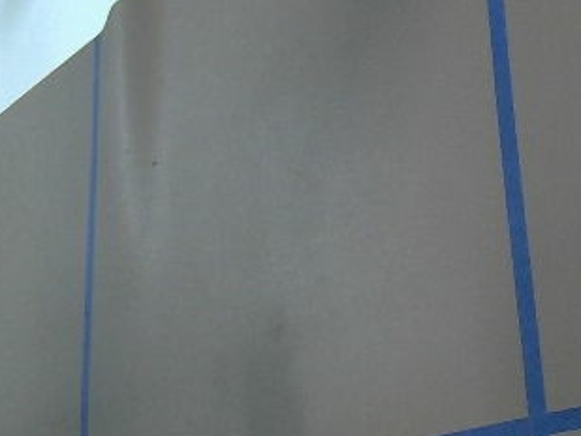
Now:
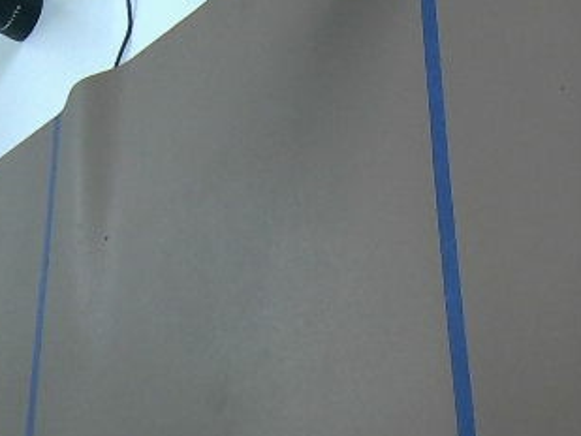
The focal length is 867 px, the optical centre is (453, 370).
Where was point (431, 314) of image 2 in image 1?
[493, 240]
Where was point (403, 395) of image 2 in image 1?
[465, 322]
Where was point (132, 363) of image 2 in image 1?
[186, 290]
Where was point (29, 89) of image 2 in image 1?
[62, 8]
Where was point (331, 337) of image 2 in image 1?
[390, 263]
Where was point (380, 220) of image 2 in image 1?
[439, 143]
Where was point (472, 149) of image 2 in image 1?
[535, 67]
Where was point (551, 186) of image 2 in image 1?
out of view
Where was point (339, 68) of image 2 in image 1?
out of view
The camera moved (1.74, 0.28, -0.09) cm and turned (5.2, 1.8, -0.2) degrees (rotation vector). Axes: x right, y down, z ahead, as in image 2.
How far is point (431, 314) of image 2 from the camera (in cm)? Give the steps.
In image 1: (493, 240)
Lens distortion: small
With the camera's turn undone = (493, 240) rotated by (-5.2, -1.8, 0.2) degrees = (466, 320)
Disparity in x = 466 - 431 = 35 px
Pixels from centre = 466 - 453 = 13 px
Depth = (focal length · move right - pixels from centre · move ahead) / disparity = (867 · 1.74 - 13 · (-0.09)) / 35 = (1508.58 - (-1.17)) / 35 = 1509.75 / 35 = 43.1 cm
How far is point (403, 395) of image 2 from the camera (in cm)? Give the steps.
In image 1: (465, 322)
Lens distortion: small
With the camera's turn undone = (465, 322) rotated by (-5.2, -1.8, 0.2) degrees = (438, 401)
Disparity in x = 438 - 403 = 35 px
Pixels from centre = 438 - 453 = -15 px
Depth = (focal length · move right - pixels from centre · move ahead) / disparity = (867 · 1.74 - (-15) · (-0.09)) / 35 = (1508.58 - 1.35) / 35 = 1507.23 / 35 = 43.1 cm
